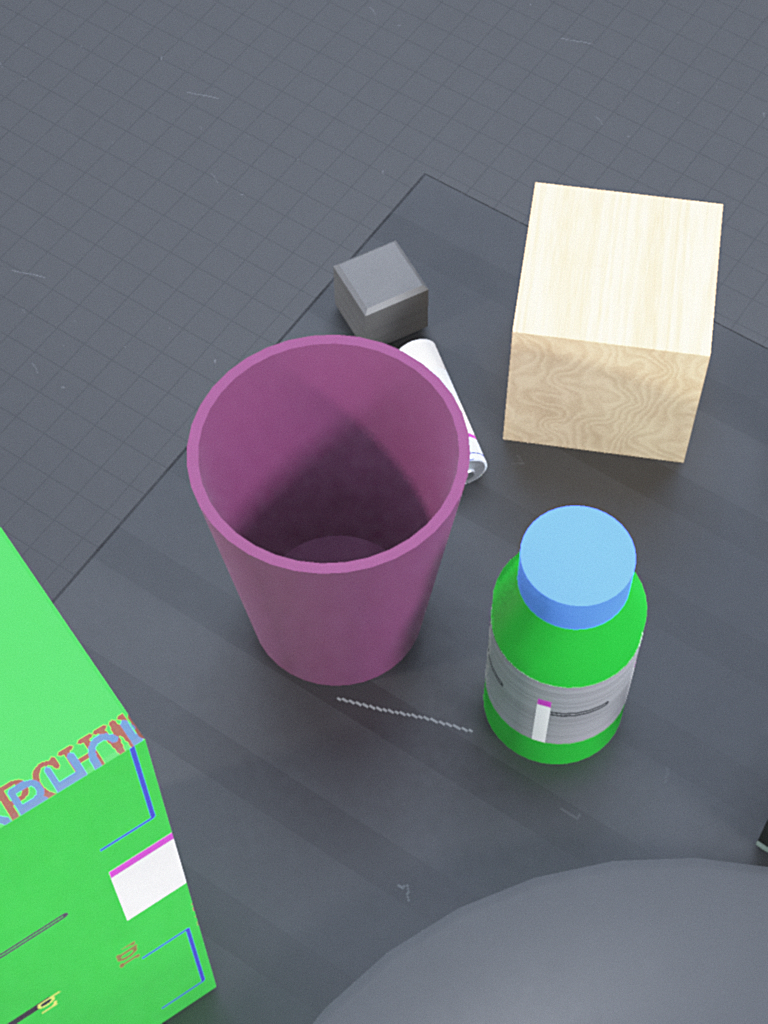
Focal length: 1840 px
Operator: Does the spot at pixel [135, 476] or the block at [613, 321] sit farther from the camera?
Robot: I'd go with the spot at pixel [135, 476].
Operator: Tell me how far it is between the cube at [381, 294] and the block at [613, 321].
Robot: Approximately 87 mm.
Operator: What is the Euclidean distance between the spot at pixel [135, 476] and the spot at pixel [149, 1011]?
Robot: Close to 1014 mm.
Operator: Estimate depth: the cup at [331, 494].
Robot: Estimated at 564 mm.
